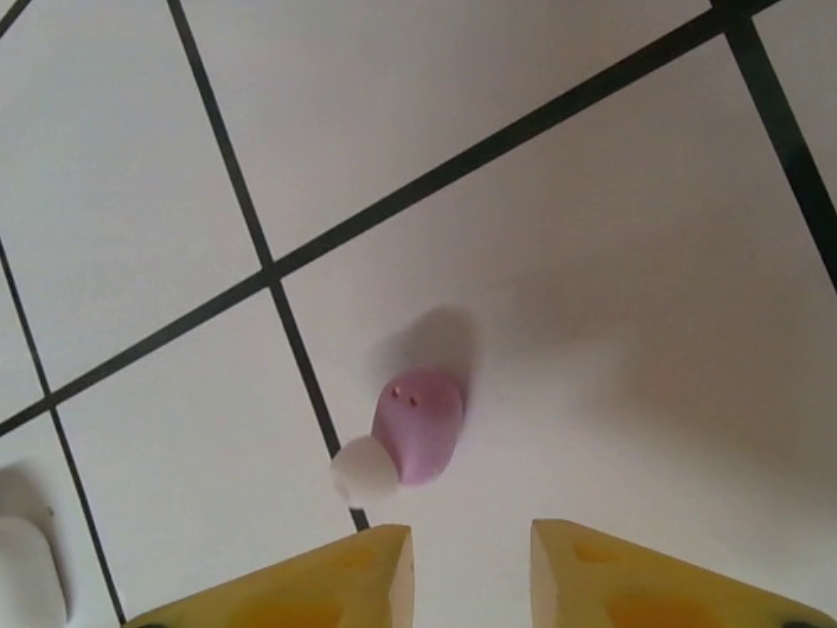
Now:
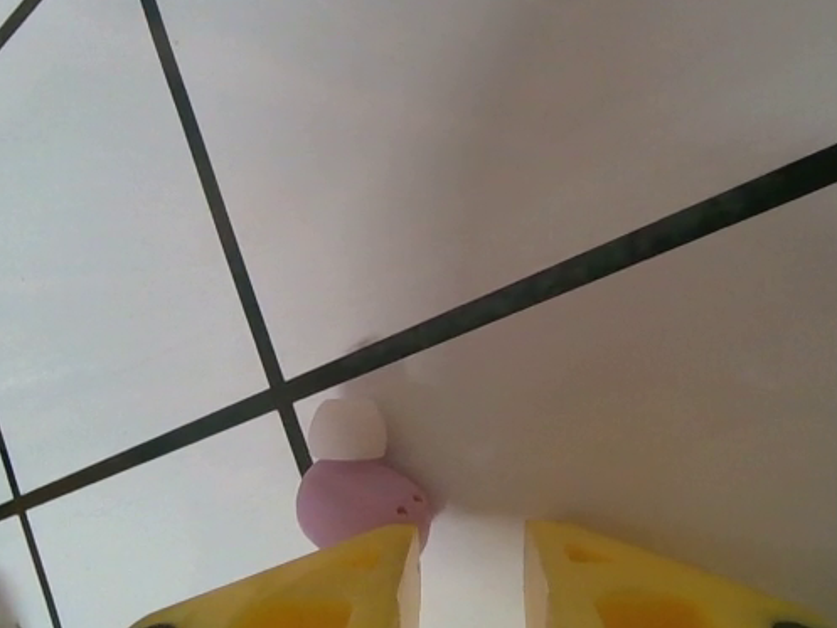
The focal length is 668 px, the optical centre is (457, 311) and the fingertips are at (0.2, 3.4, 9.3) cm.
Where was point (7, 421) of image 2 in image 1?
[37, 325]
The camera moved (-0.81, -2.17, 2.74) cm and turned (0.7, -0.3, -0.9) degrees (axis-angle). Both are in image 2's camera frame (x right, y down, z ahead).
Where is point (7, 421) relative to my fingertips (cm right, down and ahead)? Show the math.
Same point in image 1: (37, 325)
Lens distortion: small
Corrected for the turn = (37, 325) rotated by (-0.7, 0.3, 0.9) degrees = (42, 327)
Shift in y = 327 - 421 = -94 px
Pixels from centre = 327 - 311 = 16 px
Depth = (focal length * move down - pixels from centre * move ahead) / shift = (668 * (-2.17) - 16 * 2.74) / (-94) = (-1449.56 - 43.84) / (-94) = -1493.4 / (-94) = 15.9 cm
Right of the camera ≈ -10.9 cm
Down from the camera ≈ 2.7 cm
From the fingertips = (right, down, depth) - fingertips = (-10.9, 2.7, 15.9) - (0.2, 3.4, 9.3) = (-11.1, -0.7, 6.6) cm
Between the fingers? no
